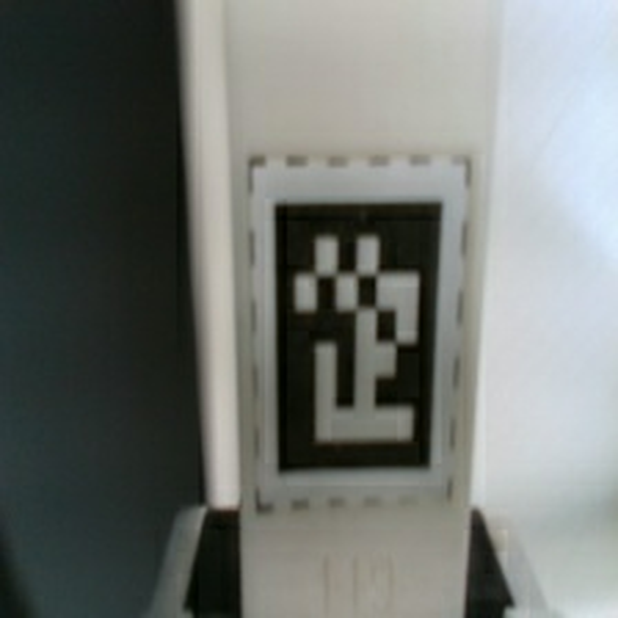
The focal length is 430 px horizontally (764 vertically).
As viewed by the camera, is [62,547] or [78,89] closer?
[78,89]

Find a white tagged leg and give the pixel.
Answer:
[346,304]

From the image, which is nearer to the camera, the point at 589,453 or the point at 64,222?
the point at 64,222

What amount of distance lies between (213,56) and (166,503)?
0.094m

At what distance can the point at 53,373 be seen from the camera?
0.154 m

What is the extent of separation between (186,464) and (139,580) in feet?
0.116

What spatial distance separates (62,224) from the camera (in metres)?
0.145

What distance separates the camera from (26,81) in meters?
0.137

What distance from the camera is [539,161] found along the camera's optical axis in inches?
5.98

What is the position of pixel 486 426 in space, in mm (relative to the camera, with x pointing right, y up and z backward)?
(67, -27, -169)

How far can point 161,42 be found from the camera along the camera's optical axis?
13.7cm

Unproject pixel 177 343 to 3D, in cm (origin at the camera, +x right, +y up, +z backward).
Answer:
(-4.8, -0.8, -15.5)

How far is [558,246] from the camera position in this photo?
158 mm

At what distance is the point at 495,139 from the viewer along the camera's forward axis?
14.8cm

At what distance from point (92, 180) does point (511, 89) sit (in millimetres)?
140

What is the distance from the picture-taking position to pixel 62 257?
0.147 meters
